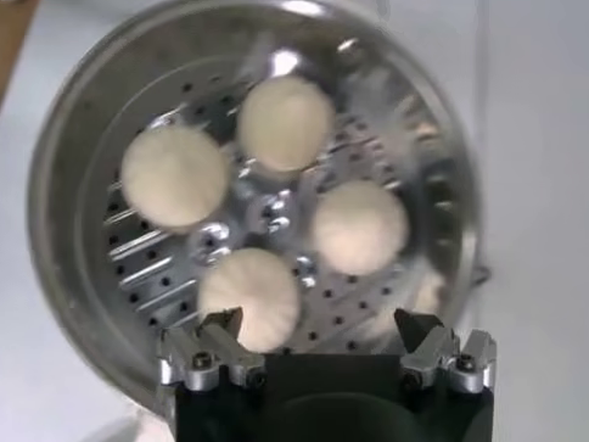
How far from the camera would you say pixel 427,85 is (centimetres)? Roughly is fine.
31 cm
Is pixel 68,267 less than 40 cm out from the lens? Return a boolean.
true
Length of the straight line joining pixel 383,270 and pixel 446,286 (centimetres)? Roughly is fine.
5 cm
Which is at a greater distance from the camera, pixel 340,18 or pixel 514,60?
pixel 514,60
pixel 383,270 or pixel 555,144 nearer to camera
pixel 383,270
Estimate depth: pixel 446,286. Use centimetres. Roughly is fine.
30 cm
